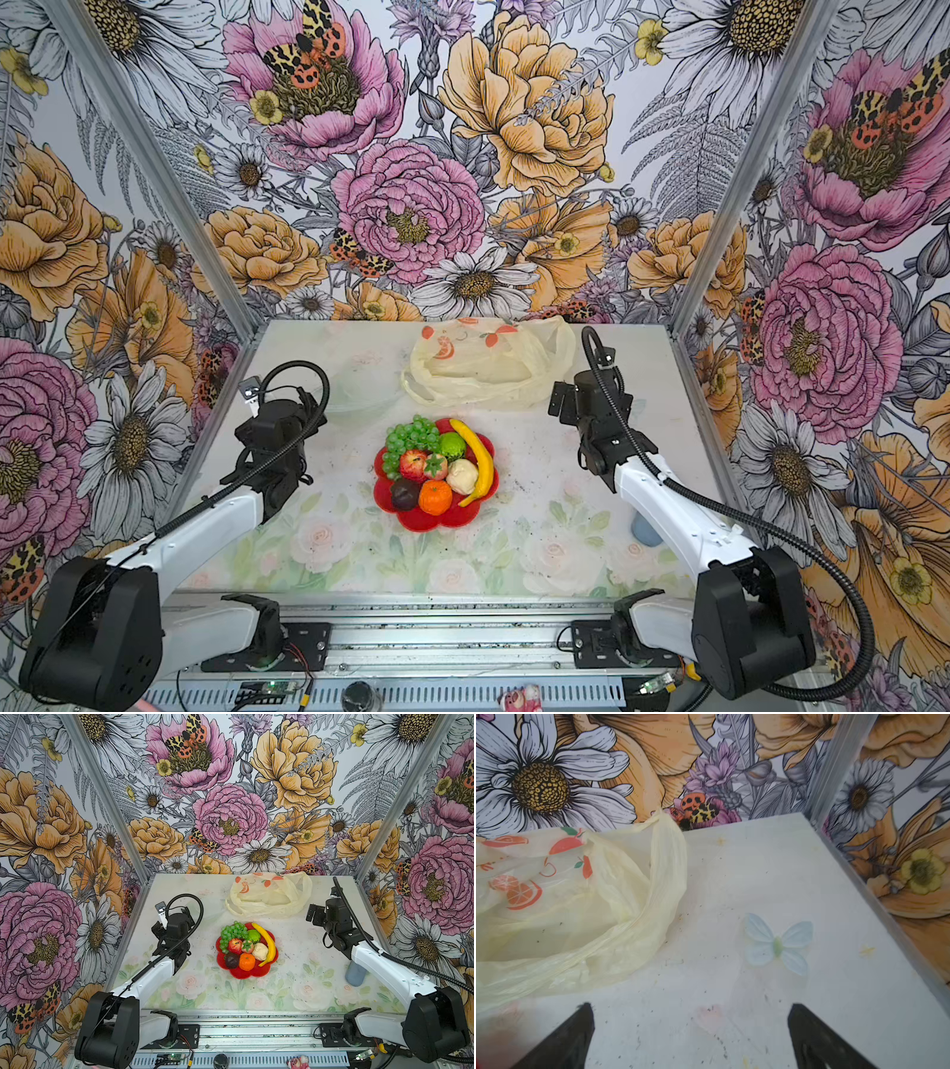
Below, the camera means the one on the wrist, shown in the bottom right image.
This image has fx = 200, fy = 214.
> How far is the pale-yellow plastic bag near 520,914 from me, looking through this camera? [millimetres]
338
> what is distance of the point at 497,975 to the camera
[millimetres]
179
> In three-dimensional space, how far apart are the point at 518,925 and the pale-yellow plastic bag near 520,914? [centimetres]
2.3
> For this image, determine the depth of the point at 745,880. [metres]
0.381
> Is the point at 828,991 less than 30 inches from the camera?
Yes.
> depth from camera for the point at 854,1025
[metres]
0.254
